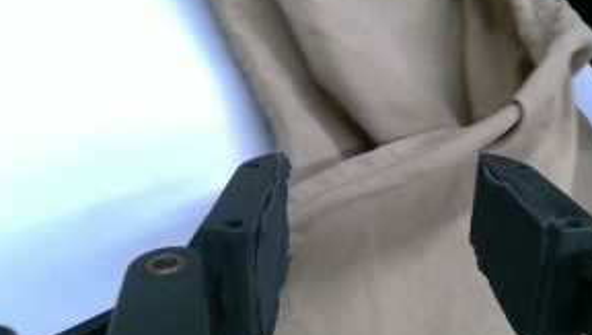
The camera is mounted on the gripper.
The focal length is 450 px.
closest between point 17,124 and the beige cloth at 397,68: point 17,124
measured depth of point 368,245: 18 cm
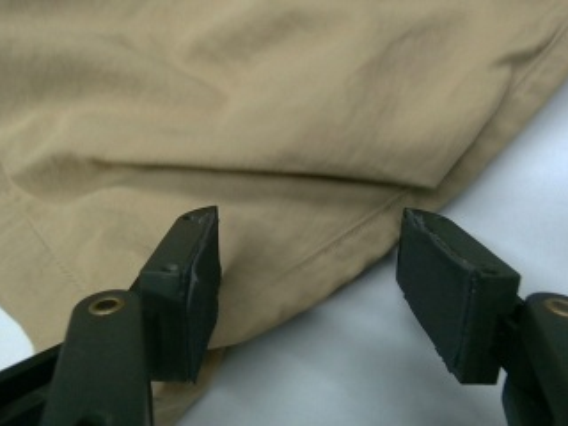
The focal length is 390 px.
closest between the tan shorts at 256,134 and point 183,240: point 183,240
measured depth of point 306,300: 10 cm
